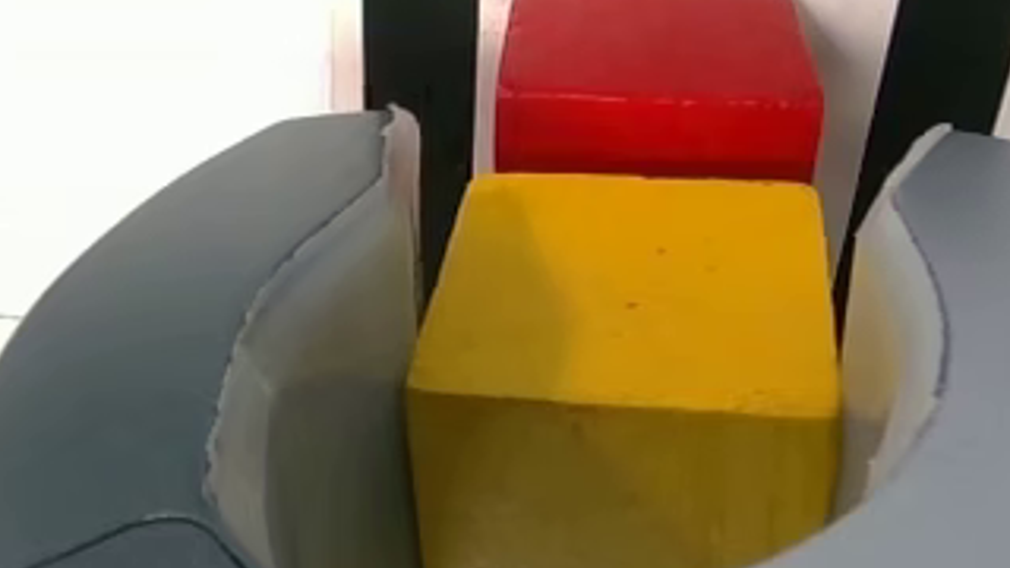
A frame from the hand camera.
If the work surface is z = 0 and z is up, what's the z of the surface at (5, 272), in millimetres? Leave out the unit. 0
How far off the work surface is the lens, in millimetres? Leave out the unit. 178
